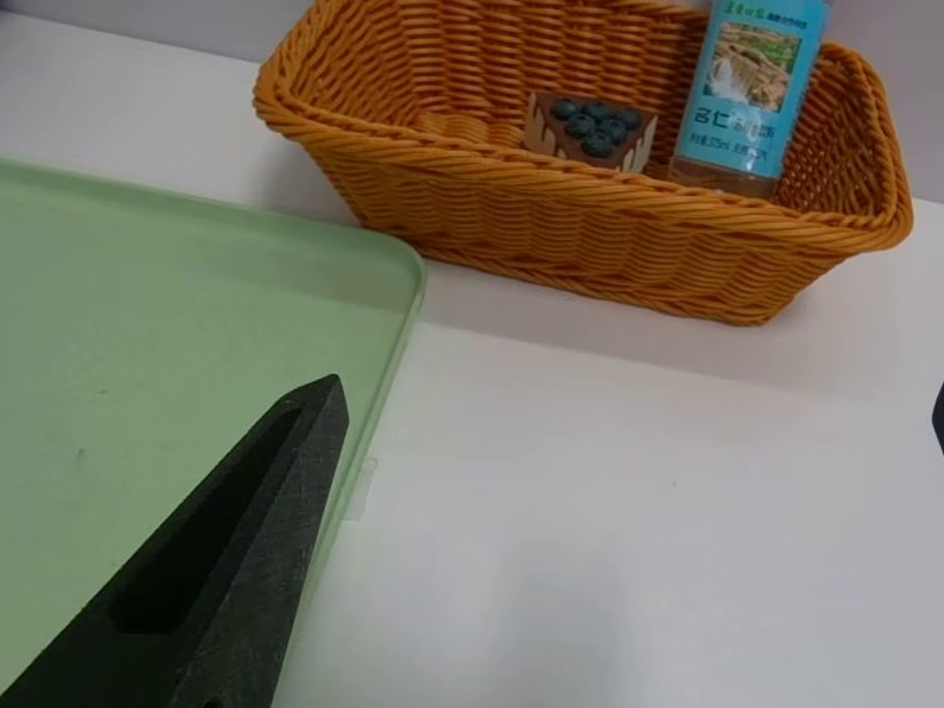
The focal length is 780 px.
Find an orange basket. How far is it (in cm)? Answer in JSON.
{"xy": [399, 78], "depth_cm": 44.7}
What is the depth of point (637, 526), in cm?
31.7
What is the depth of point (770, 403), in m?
0.373
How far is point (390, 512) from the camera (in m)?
0.303
